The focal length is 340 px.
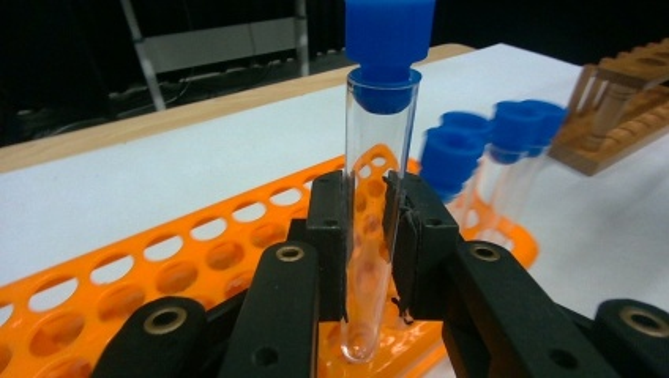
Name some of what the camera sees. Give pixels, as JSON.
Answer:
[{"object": "clear tube", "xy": [377, 181]}]

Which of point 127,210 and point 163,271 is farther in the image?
point 127,210

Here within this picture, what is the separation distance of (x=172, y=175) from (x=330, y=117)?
171 mm

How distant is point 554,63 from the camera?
522 mm

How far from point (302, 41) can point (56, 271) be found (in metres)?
1.783

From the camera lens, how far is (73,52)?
128.8 cm

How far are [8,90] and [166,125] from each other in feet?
5.731

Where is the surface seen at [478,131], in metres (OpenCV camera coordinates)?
(0.044, -0.018, 0.104)

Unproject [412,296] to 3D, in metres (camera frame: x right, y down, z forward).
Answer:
(0.017, 0.023, 0.074)

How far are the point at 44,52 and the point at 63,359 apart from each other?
1.700 metres

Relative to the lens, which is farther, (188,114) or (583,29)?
(583,29)

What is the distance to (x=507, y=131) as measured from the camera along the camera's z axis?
11.8 centimetres

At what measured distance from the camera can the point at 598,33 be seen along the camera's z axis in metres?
0.850

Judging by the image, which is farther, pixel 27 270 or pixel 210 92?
pixel 210 92

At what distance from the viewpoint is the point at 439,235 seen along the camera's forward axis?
0.071 metres

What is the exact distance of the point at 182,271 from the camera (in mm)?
157

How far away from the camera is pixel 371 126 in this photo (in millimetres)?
62

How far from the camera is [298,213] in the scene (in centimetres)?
18.5
